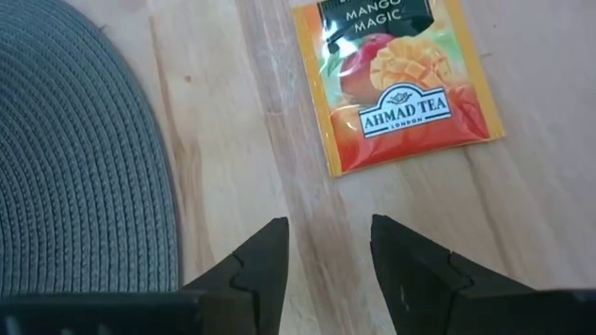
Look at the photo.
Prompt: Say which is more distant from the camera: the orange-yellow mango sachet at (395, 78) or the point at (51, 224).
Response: point at (51, 224)

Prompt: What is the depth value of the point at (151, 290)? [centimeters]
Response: 13.3

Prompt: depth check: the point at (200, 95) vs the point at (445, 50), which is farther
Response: point at (200, 95)

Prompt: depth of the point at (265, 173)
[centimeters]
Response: 13.0

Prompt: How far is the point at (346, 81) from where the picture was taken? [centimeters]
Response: 12.3

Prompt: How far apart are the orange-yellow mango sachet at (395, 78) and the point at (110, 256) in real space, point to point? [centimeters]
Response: 14.8

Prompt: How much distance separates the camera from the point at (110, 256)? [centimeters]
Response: 14.0

